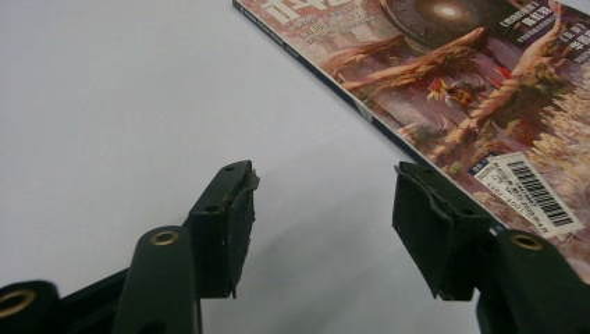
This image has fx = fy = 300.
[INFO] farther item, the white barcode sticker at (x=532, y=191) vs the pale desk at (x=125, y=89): The pale desk.
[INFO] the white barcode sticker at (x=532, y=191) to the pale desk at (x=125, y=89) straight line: 207 mm.
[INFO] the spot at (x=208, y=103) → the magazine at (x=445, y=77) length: 136 mm.
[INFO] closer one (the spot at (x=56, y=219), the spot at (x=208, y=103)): The spot at (x=56, y=219).
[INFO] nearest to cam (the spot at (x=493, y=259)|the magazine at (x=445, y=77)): The spot at (x=493, y=259).
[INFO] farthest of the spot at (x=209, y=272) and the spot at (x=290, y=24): The spot at (x=290, y=24).
